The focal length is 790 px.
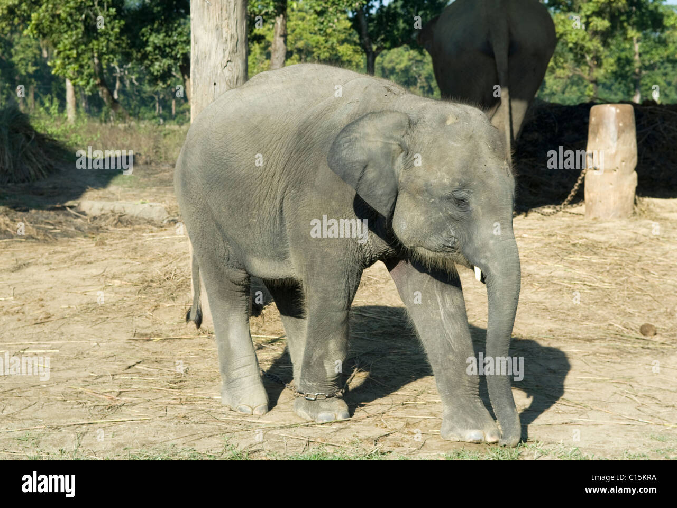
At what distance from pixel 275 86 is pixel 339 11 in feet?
46.9

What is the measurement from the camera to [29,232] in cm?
1035

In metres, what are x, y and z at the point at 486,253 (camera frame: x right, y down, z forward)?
(0.67, 0.00, 3.53)

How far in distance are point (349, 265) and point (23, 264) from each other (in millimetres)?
5901

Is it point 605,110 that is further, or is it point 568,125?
point 568,125

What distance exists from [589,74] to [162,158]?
22.3m

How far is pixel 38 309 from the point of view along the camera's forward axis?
7.07 meters

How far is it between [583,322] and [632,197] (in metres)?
3.92

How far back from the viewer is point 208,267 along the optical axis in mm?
4825

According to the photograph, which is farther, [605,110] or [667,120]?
[667,120]

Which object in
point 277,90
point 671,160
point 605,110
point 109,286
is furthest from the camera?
point 671,160

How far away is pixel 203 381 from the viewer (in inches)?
206

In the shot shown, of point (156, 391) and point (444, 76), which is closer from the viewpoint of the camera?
point (156, 391)

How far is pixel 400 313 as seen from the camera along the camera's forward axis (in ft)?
23.3

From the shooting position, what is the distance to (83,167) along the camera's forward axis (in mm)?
14941

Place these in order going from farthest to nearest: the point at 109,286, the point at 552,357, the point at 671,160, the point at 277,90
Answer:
the point at 671,160
the point at 109,286
the point at 552,357
the point at 277,90

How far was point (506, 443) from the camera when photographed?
12.5 ft

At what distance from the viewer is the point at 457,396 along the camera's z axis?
4121 mm

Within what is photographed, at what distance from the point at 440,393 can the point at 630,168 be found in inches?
272

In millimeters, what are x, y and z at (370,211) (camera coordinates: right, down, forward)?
(162, -212, 3965)

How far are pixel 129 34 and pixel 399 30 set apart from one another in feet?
23.7

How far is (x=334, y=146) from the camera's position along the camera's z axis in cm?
374

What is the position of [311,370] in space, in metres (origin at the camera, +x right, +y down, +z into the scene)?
(-0.15, 0.64, 4.30)
